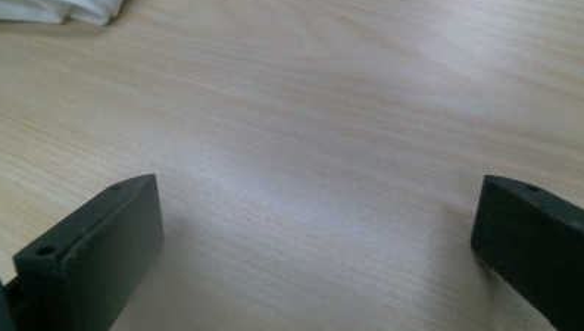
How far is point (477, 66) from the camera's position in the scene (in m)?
0.129

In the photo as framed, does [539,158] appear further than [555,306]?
Yes

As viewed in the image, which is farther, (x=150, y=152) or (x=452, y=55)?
(x=452, y=55)

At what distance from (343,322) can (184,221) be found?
0.182 ft

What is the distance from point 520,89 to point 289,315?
0.120 m

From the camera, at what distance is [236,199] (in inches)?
4.06

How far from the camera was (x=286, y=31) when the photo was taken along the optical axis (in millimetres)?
138

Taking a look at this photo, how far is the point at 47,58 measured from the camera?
0.427ft

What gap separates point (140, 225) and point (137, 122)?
0.186 feet

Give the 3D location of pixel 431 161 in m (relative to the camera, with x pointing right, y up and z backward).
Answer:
(0.048, 0.001, -0.110)

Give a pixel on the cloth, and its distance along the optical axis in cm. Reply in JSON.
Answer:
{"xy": [49, 5], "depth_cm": 13.1}

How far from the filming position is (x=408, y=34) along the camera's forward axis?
0.137 m

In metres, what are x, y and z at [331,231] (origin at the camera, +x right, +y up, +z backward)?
(0.012, -0.020, -0.098)

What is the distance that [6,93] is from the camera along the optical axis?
0.399 ft

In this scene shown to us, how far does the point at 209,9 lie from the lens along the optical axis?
14.4 centimetres

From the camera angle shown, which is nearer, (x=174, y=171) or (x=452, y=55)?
(x=174, y=171)

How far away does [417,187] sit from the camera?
105 mm

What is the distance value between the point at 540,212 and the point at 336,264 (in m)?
0.051
